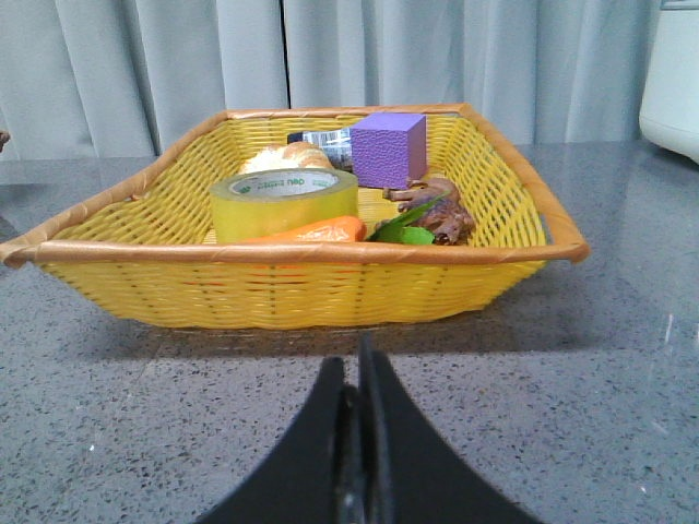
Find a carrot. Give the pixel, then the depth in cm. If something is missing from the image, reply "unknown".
(311, 230), 33.5 centimetres
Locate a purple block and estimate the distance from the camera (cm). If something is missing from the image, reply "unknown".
(387, 149), 51.2 centimetres
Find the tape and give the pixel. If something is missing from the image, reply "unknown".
(284, 203)
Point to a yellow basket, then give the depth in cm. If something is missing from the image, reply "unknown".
(295, 288), 28.2 centimetres
